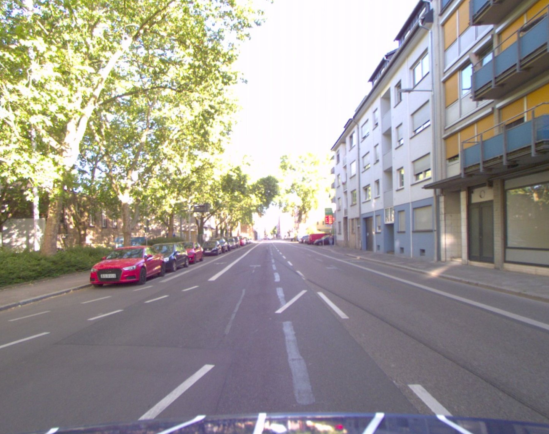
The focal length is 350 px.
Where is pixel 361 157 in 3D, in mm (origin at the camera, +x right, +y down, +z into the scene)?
(7950, -5391, 32871)

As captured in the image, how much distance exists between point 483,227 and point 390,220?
425 inches

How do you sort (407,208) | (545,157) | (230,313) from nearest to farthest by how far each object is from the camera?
(230,313) < (545,157) < (407,208)

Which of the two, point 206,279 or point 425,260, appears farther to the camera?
point 425,260

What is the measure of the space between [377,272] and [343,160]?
88.5 ft

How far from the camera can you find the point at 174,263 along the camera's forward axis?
1690 cm

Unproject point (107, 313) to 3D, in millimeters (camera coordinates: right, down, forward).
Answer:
(-3931, 2285, 7890)

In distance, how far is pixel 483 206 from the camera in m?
14.4

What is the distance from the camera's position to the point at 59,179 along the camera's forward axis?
12.7 metres

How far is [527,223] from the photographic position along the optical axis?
13.1 m

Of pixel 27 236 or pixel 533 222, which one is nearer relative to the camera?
pixel 533 222

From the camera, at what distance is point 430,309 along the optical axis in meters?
7.82

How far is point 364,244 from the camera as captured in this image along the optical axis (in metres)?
32.3

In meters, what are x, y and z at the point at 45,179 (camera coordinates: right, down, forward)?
(-8.89, -1.42, 13.27)

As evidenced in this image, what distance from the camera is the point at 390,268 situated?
17348 millimetres

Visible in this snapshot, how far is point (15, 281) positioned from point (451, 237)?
18.5 metres

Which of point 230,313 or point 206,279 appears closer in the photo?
point 230,313

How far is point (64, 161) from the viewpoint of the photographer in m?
14.8

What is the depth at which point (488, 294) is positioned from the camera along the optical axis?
983 cm

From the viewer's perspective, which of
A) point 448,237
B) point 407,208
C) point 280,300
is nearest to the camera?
point 280,300

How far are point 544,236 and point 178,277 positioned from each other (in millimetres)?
14501

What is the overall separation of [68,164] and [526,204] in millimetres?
18337

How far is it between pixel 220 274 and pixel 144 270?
154 inches
